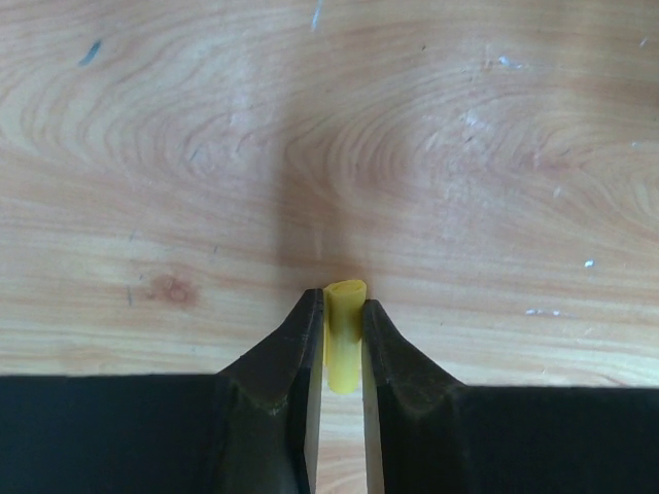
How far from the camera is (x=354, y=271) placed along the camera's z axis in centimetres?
15.0

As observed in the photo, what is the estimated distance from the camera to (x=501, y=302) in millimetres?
156

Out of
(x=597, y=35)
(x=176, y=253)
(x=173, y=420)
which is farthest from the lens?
(x=176, y=253)

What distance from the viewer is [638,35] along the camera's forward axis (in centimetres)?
12.0

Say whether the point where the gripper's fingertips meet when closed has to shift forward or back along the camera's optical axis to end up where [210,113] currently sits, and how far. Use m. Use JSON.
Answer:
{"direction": "back", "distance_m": 0.021}

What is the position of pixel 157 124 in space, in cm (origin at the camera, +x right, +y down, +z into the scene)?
(-4.9, -3.5, 12.9)

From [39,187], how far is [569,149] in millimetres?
162

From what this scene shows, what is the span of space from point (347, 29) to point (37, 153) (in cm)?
9.7

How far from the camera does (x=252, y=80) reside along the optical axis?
0.125 meters

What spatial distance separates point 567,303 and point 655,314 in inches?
1.39

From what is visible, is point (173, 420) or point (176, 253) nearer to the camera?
point (173, 420)

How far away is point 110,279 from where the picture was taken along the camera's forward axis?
0.493ft

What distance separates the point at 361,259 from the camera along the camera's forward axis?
148mm

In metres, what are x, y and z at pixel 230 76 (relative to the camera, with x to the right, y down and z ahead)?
(-0.027, -0.047, 0.124)

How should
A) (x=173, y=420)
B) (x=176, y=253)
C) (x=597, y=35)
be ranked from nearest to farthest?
(x=173, y=420) < (x=597, y=35) < (x=176, y=253)

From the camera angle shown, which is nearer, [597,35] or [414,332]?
[597,35]

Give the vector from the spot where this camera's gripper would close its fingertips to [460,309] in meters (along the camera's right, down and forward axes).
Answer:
(0.042, 0.002, 0.007)

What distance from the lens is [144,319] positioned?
157 millimetres

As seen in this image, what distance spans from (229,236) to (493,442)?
12.3 cm

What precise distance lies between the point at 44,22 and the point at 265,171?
68 millimetres

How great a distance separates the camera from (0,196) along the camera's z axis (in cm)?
13.8

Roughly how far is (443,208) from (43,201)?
12.4 cm

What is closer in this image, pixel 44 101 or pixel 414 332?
pixel 44 101

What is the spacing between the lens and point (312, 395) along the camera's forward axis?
93 mm

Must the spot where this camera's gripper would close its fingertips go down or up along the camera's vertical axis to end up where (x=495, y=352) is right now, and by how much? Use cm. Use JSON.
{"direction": "down", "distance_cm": 2.0}

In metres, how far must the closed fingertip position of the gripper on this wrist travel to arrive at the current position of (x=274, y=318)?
0.026

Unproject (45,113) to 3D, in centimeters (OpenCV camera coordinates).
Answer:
(-8.0, -3.8, 12.8)
